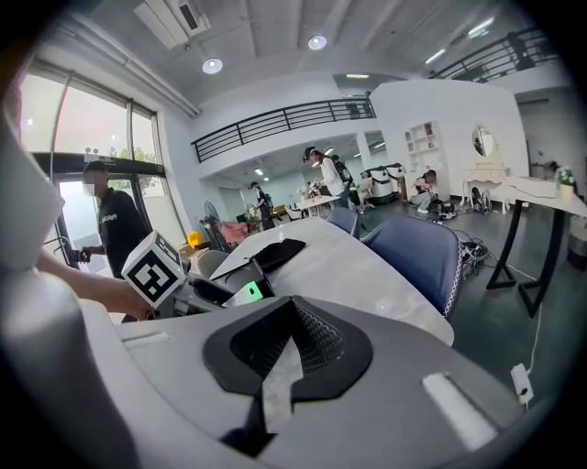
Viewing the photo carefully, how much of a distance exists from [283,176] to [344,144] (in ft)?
8.306

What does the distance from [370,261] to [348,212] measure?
0.355 m

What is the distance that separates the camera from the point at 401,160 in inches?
116.78

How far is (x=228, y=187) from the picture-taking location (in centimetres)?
481.9

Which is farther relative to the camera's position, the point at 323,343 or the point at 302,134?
the point at 302,134

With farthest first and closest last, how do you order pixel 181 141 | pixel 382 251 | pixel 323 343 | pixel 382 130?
pixel 382 130
pixel 181 141
pixel 382 251
pixel 323 343

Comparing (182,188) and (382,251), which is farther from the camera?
(182,188)

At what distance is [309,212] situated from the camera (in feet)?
6.732

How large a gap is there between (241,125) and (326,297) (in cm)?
469.8

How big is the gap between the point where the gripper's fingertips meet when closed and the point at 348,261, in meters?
0.346

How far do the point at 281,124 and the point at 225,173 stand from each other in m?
2.398

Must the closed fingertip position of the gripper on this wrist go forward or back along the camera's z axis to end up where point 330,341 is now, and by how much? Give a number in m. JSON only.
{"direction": "back", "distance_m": 0.045}

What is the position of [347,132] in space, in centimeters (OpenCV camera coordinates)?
(156.0, -290.5, 346.3)

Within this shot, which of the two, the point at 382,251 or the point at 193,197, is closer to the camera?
the point at 382,251

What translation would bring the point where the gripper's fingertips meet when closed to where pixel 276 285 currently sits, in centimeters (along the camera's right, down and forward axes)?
(-4.7, 11.5, 29.6)

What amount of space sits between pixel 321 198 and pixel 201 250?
2815mm

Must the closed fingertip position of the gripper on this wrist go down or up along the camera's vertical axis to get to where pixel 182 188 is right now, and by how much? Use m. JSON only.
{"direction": "up", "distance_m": 1.113}

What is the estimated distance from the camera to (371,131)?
3428 millimetres

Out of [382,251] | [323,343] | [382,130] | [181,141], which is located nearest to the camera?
[323,343]

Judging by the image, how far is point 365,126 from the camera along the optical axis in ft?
11.164

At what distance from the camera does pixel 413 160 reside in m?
2.592

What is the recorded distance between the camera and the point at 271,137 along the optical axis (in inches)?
136.87

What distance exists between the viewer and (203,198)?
11.704 ft

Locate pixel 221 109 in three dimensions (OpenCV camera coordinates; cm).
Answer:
(-220.2, -365.8, 310.1)

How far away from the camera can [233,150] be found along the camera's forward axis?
3.506 metres

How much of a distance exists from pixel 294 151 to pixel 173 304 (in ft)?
15.156

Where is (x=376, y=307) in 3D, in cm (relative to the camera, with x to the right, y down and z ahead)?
(15.9, 15.0, 22.5)
